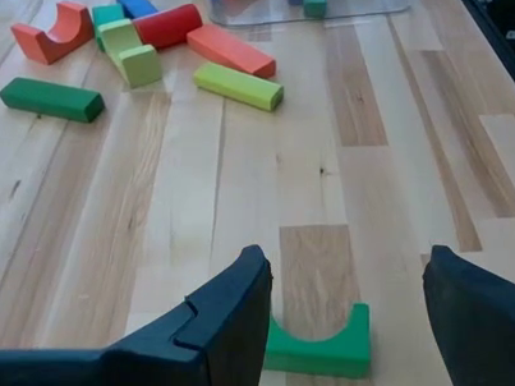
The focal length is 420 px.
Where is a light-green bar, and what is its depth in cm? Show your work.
Position in the image: (237, 87)
Edges: (196, 73), (281, 100)
Size in the image = √((281 - 196)² + (100 - 73)²) = 89 px
Real size ≈ 7.9 cm
Distance = focal length · real size / size in the image = 420 · 7.9 / 89 = 37.3 cm
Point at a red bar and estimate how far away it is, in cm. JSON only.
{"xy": [230, 51], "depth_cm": 37.3}
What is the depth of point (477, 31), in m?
0.450
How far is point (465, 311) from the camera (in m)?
0.081
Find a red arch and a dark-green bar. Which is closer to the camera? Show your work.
Red arch: at (53, 33), depth ≈ 37.7 cm
Dark-green bar: at (53, 99), depth ≈ 32.3 cm
Comparison: 32.3 < 37.7
Answer: dark-green bar
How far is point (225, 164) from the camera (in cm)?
30.8
